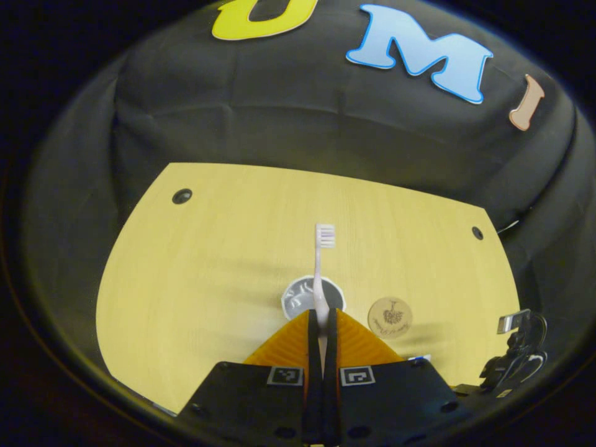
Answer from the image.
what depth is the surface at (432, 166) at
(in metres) Roughly 0.492 metres
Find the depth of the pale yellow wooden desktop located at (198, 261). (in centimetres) Roughly 33.7 centimetres
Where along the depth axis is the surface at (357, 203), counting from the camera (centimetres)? Roughly 47.4 centimetres
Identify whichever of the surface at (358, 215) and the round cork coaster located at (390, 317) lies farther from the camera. The surface at (358, 215)
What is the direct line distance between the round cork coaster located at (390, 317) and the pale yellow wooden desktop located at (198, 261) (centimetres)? Roughly 37.1 centimetres
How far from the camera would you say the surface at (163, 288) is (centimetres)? Roughly 28.9 centimetres
